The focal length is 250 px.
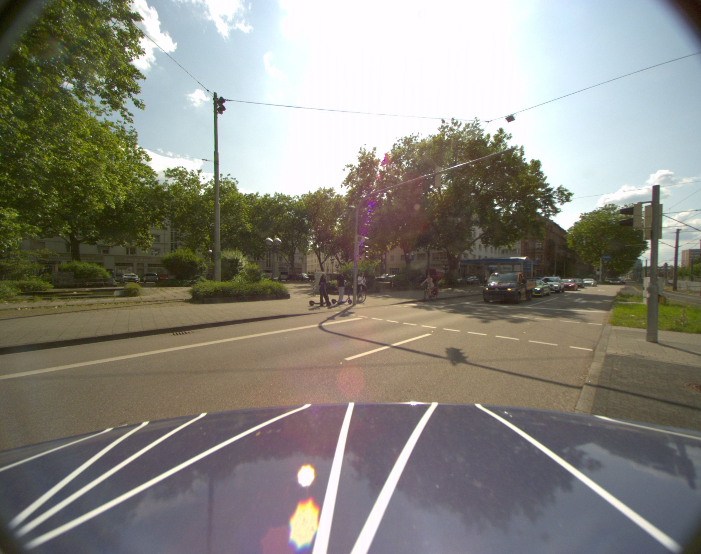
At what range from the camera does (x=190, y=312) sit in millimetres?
10101

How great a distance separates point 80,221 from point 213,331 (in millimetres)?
33746

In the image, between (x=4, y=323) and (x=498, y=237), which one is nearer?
(x=4, y=323)

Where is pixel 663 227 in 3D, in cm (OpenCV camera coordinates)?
(705, -118, 557)

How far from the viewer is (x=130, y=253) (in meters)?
49.4

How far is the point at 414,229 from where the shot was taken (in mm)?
27137

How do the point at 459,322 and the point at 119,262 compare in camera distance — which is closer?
the point at 459,322

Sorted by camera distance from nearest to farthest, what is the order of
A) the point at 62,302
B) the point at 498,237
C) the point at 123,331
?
the point at 123,331 < the point at 62,302 < the point at 498,237

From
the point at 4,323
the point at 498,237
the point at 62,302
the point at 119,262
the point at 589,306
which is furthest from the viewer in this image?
the point at 119,262

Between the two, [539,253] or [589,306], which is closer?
[589,306]

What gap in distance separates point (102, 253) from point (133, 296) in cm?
4794

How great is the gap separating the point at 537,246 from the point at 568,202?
48985mm

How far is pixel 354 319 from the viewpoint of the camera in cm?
960

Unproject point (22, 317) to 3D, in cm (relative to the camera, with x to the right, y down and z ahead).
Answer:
(-1151, 131, 860)

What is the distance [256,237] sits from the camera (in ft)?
153

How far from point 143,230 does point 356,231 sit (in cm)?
4019

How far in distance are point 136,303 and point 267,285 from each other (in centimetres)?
624

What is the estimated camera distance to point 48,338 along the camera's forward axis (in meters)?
6.25

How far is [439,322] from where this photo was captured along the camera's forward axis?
29.8 feet

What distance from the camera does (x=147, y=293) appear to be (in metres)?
17.6

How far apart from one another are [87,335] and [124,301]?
7.88m

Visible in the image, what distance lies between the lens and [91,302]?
12.3 m

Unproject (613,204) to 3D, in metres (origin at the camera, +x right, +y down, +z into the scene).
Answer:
(70.27, -20.04, 66.12)
